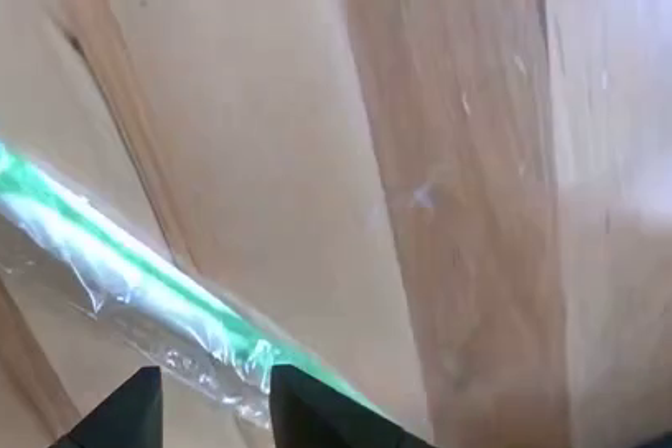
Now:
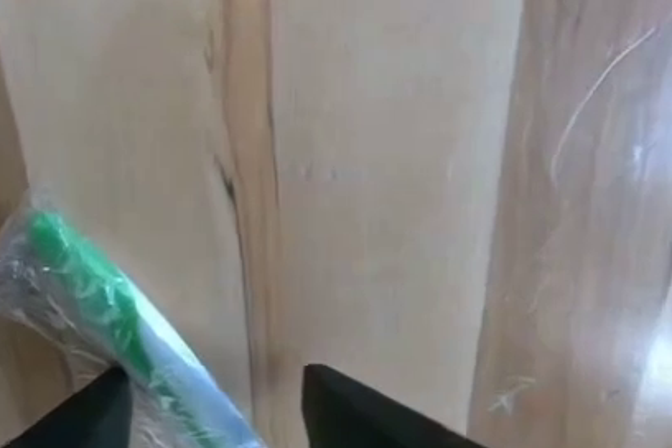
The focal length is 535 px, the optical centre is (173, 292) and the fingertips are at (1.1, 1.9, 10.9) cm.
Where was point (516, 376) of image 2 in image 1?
[424, 167]
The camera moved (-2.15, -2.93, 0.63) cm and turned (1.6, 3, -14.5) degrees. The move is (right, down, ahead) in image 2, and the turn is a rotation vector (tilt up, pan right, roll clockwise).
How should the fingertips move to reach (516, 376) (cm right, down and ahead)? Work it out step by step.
In image 1: (424, 167)
Lens distortion: small
With the camera's turn undone = (424, 167) rotated by (-1.6, -3, 14.5) degrees = (410, 247)
Shift in y = 247 − 376 = -129 px
Pixels from centre = 247 − 292 = -45 px
Depth = (focal length × move down − pixels from centre × move ahead) / shift = (535 × (-2.93) − (-45) × 0.63) / (-129) = (-1567.55 − (-28.35)) / (-129) = -1539.2 / (-129) = 11.9 cm
Right of the camera = (x − centre x) × depth / focal length = (516 − 173) × 11.9 / 535 = 7.6 cm
Down from the camera = (y − centre y) × depth / focal length = (376 − 292) × 11.9 / 535 = 1.9 cm
From the fingertips = (right, down, depth) − fingertips = (7.6, 1.9, 11.9) − (1.1, 1.9, 10.9) = (6.5, 0.0, 1.0) cm
Is that point where the fingertips would close? no
